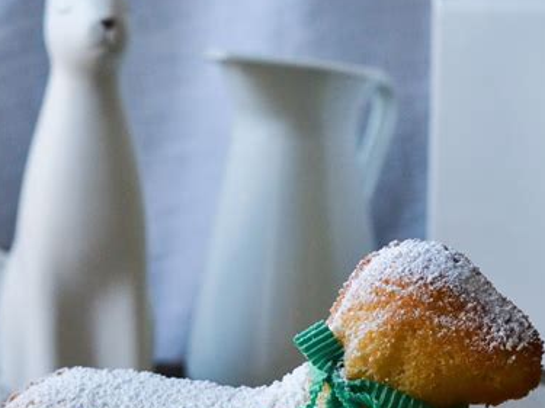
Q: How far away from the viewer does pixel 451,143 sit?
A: Roughly 1195 millimeters.
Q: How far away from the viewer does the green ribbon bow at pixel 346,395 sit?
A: Roughly 846 millimeters.
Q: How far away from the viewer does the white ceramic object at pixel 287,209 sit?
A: Roughly 1234 millimeters.
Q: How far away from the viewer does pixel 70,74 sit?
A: Roughly 1174 millimeters.
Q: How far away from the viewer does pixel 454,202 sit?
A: Roughly 1202 millimeters.
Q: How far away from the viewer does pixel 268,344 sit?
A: Roughly 1236 millimeters.
